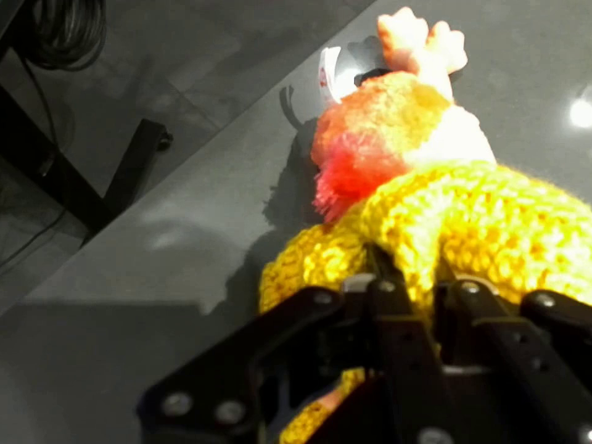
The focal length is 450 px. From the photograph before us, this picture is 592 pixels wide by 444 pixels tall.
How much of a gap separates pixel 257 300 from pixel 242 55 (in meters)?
1.231

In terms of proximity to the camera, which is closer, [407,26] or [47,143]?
[407,26]

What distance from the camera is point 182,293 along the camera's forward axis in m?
0.248

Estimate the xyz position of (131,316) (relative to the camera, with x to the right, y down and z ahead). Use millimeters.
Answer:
(-85, 49, 242)

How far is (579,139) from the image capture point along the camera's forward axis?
0.296 m

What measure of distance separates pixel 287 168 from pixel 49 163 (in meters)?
0.563

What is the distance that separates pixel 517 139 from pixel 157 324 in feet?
0.818

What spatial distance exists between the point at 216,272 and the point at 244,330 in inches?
5.88

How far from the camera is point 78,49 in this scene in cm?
58.8

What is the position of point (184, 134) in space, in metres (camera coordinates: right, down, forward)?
(-0.307, -0.242, 1.269)

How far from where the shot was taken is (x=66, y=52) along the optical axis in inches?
22.93

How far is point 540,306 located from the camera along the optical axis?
0.374ft

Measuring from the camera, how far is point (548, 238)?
0.459ft

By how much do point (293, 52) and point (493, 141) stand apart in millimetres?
1186

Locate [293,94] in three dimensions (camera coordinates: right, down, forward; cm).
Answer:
(-0.2, -8.1, 28.8)

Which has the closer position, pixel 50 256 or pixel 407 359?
pixel 407 359

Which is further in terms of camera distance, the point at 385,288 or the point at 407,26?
the point at 407,26

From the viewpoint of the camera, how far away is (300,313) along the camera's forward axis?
112 mm

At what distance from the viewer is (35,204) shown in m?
1.218

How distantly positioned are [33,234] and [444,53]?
120.6 centimetres

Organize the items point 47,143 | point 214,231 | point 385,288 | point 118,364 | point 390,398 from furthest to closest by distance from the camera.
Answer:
1. point 47,143
2. point 214,231
3. point 118,364
4. point 385,288
5. point 390,398

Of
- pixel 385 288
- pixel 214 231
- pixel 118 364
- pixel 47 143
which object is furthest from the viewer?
pixel 47 143

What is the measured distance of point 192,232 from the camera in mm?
258
